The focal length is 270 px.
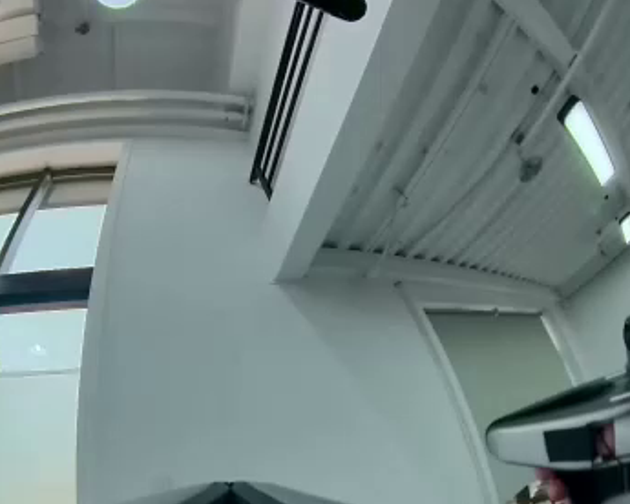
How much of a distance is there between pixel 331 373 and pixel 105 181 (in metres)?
3.087

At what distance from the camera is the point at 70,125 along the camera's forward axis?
2.369m

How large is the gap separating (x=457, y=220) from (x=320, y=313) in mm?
1458

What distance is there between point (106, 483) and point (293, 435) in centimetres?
89.6

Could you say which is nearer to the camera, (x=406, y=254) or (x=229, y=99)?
(x=406, y=254)

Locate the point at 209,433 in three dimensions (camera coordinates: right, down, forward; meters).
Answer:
(-0.432, 0.791, 0.963)

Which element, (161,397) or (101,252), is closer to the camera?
(161,397)

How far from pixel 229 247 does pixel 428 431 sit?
1.767 metres

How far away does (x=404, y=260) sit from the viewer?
8.085ft

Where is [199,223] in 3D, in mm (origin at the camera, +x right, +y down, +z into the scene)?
(-827, -244, 1975)

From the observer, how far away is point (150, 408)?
92.7 centimetres

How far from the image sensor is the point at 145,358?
1.085 m

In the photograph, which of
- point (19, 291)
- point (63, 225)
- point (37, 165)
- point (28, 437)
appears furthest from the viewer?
point (37, 165)

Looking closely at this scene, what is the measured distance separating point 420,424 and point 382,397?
0.315 meters

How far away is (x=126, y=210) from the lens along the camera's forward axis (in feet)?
5.947

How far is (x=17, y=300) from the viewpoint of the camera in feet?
3.860

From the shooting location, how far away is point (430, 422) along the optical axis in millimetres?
1534

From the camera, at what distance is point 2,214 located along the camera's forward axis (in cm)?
175.0

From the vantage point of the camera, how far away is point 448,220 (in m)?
2.328

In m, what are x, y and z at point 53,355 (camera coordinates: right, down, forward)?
(-1.573, 0.536, 1.096)

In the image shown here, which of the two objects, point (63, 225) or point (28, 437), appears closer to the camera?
point (28, 437)

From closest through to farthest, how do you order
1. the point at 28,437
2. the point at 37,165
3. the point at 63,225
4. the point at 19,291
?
the point at 28,437 → the point at 19,291 → the point at 63,225 → the point at 37,165

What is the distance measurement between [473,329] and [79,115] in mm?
4666
